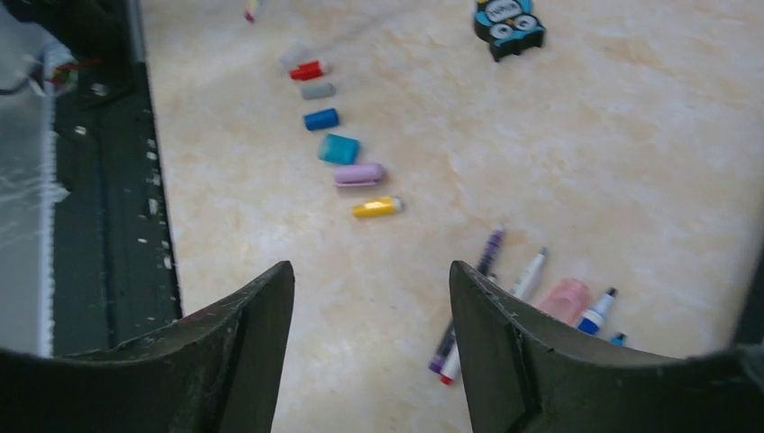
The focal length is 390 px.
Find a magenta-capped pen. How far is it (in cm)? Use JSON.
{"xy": [359, 175], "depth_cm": 32.8}
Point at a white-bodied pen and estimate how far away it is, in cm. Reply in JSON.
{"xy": [526, 281], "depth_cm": 27.9}
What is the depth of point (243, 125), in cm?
39.8
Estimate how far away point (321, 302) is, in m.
0.31
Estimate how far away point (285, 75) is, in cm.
41.4
